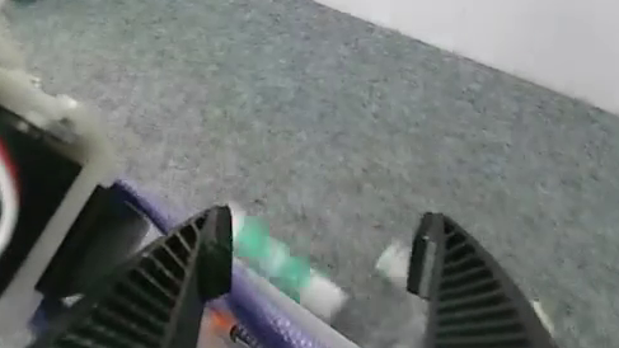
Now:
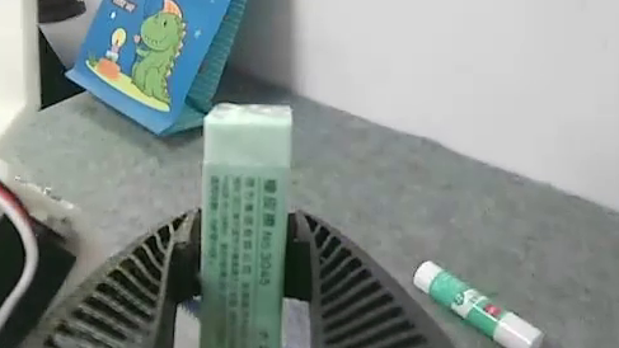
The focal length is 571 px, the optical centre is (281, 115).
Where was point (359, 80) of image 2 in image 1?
out of view
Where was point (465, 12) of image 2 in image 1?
out of view
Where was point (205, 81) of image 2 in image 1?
out of view
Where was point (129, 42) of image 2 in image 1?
out of view
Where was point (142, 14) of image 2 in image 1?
out of view
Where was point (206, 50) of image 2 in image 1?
out of view
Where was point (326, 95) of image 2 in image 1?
out of view
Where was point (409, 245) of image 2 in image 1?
[269, 94]
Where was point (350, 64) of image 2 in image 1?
out of view
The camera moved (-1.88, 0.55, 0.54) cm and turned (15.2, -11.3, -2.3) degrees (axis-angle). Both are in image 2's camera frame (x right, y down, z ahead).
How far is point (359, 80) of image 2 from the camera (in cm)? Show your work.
In image 1: out of view, so can't triangulate
Depth ≈ 56.3 cm
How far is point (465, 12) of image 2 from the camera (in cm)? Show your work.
In image 1: out of view, so can't triangulate
Depth ≈ 45.8 cm
